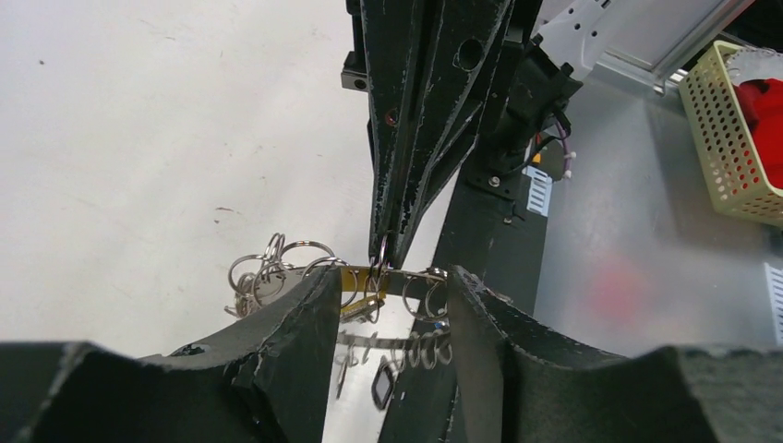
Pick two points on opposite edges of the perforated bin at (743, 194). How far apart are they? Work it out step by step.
Physical size: about 27.5 cm
Opposite edges: (705, 53), (753, 220)
Apparent size = sqrt((753 - 705)^2 + (220 - 53)^2) = 174 px
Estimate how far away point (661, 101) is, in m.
0.677
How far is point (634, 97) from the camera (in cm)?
66.6
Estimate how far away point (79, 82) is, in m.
0.457
